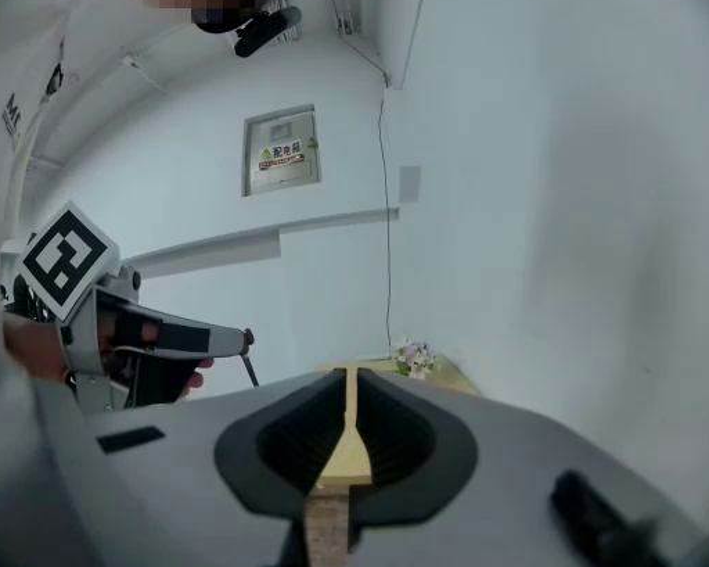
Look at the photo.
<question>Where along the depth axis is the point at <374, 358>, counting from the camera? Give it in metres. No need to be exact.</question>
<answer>The range from the camera to the point at <374, 358> is 1.08 metres.</answer>
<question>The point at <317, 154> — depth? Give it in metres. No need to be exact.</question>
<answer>The depth of the point at <317, 154> is 1.05 metres.</answer>
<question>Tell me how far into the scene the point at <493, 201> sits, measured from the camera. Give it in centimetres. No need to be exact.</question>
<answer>The distance from the camera to the point at <493, 201> is 45 centimetres.</answer>
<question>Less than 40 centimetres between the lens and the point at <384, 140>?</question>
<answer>No.</answer>
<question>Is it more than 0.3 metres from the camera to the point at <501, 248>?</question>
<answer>Yes.</answer>
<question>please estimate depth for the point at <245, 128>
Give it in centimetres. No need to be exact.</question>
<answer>The depth of the point at <245, 128> is 106 centimetres.</answer>
